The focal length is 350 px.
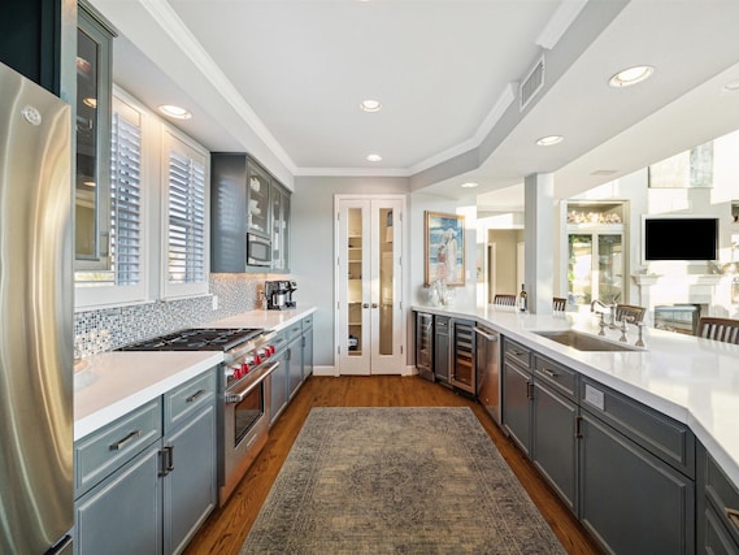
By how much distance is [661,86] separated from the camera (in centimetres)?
176

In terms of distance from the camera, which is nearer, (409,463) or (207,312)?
(409,463)

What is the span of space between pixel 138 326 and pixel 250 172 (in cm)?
158

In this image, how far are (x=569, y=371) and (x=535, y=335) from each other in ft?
1.70

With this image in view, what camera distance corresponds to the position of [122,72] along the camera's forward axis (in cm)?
181

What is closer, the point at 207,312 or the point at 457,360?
the point at 207,312

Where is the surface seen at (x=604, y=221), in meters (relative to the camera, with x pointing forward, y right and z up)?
(6.74, 4.60, 1.09)

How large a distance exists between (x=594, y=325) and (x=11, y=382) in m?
3.26

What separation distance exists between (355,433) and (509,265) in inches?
280

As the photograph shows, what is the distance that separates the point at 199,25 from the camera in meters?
1.92

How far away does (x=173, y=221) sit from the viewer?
2.44m

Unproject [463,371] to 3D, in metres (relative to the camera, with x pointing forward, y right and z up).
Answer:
(3.74, 1.00, -1.00)

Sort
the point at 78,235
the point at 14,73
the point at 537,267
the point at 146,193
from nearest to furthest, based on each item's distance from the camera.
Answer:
the point at 14,73 < the point at 78,235 < the point at 146,193 < the point at 537,267

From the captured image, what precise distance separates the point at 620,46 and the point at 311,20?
147cm

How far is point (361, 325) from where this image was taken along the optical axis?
4592 millimetres

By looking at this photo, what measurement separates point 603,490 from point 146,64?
2890mm

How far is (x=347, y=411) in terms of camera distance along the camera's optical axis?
3369 millimetres

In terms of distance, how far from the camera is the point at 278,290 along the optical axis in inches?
158

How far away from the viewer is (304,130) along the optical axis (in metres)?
3.37

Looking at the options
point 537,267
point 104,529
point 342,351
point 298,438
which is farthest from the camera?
point 342,351

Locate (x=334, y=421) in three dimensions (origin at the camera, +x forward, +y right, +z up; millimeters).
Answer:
(3126, -304, -1271)

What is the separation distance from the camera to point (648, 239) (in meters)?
6.46
